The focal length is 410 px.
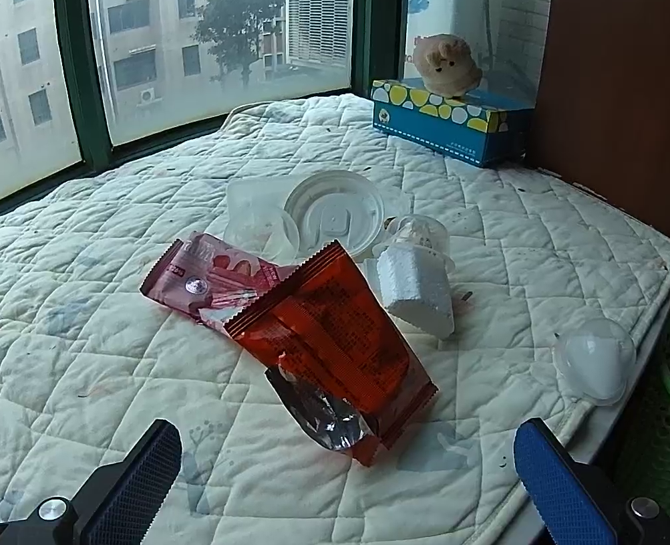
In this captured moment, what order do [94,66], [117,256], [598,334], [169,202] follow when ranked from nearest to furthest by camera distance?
[598,334]
[117,256]
[169,202]
[94,66]

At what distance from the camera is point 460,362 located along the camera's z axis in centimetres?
27.8

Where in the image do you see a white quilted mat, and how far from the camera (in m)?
(91, 320), 0.317 m

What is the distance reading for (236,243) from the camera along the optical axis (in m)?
0.403

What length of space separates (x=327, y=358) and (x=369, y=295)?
4.8 centimetres

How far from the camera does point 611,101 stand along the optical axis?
0.432 m

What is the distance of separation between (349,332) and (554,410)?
0.146m

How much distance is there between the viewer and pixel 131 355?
0.938 feet

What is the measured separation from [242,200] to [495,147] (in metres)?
0.358

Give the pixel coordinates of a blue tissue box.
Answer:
(447, 126)

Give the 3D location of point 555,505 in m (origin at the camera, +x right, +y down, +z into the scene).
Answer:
(0.052, 0.054, 0.075)

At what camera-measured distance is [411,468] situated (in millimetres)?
214

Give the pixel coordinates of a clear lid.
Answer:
[335,213]

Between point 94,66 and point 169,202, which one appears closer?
point 169,202

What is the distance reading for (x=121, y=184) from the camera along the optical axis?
542 mm

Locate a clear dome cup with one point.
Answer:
(596, 360)

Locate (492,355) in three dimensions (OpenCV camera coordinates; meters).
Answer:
(0.116, 0.060, 0.283)

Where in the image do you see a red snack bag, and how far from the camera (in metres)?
(337, 340), 0.228 metres

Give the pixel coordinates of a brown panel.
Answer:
(644, 19)

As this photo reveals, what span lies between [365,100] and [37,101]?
2.045 ft

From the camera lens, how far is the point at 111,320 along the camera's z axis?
0.317m

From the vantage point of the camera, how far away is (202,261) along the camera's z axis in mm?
332

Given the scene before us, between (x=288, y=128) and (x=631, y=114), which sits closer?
(x=631, y=114)
